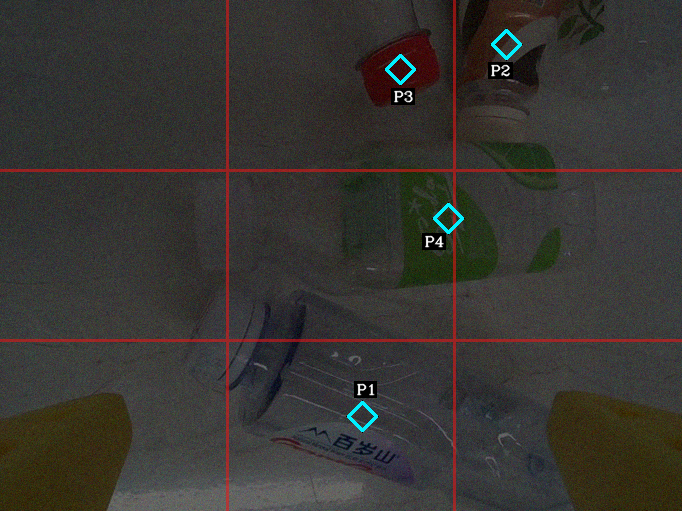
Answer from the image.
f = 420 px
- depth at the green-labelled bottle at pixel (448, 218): 14.6 centimeters.
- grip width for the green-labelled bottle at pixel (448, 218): 5.1 centimeters.
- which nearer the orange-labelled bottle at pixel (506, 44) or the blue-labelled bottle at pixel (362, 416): The blue-labelled bottle.
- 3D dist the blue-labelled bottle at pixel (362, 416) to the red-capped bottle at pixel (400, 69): 12.8 centimeters.
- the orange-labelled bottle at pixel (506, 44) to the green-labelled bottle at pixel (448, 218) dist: 9.7 centimeters.
